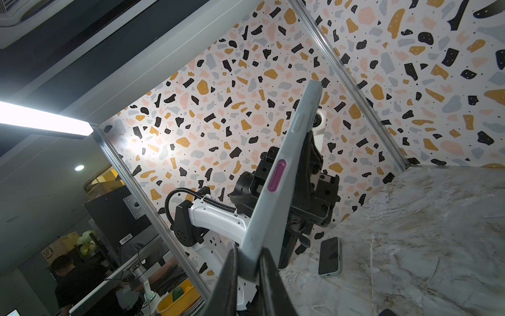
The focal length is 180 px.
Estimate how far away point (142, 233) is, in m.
0.848
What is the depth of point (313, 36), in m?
0.807
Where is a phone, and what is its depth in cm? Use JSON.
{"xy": [330, 253], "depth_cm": 60.9}
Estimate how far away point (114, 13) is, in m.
1.571
